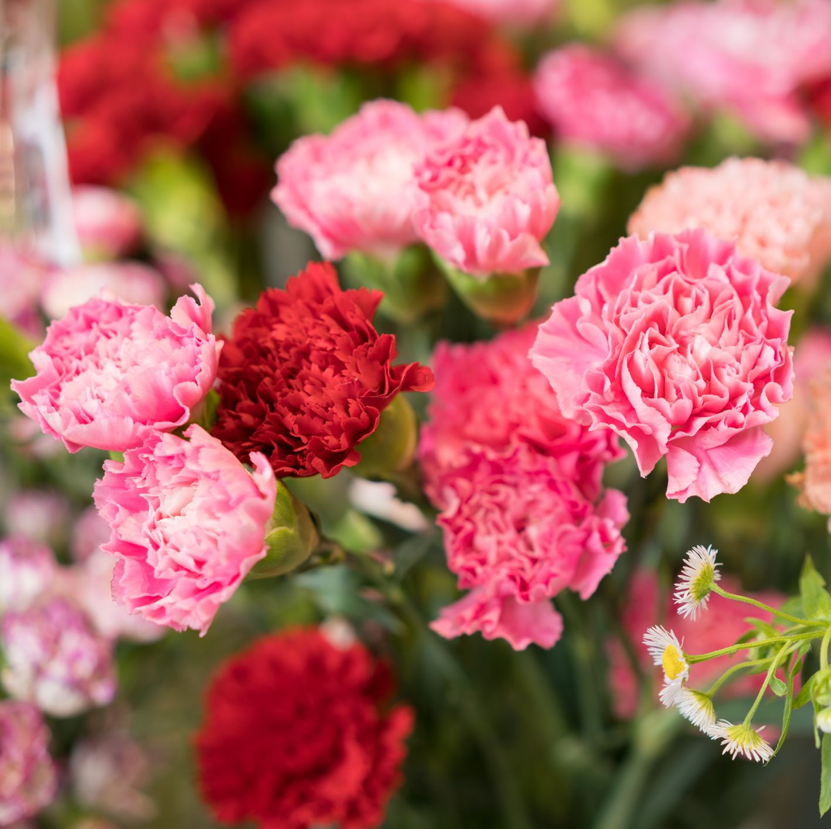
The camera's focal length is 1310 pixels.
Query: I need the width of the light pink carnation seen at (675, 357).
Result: Roughly 5.6 centimetres.
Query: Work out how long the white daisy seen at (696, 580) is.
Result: Roughly 1.6 centimetres.
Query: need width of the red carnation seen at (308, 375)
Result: Roughly 4.7 centimetres.
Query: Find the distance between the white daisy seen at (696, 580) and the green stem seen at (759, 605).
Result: Roughly 1.4 centimetres.
